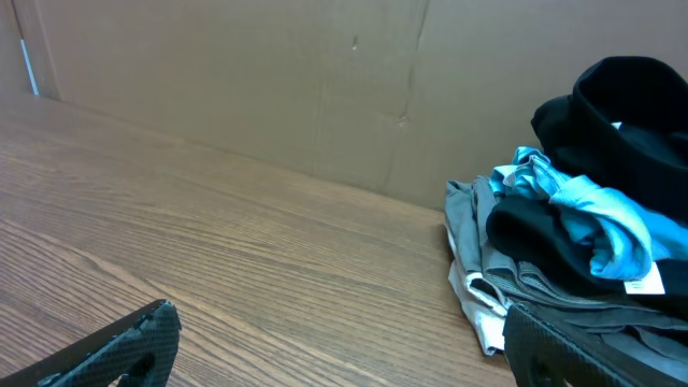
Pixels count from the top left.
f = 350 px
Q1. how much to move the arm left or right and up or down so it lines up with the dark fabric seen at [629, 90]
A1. Right 276 millimetres / up 22 millimetres.

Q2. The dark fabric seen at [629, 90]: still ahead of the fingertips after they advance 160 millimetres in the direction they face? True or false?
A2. True.

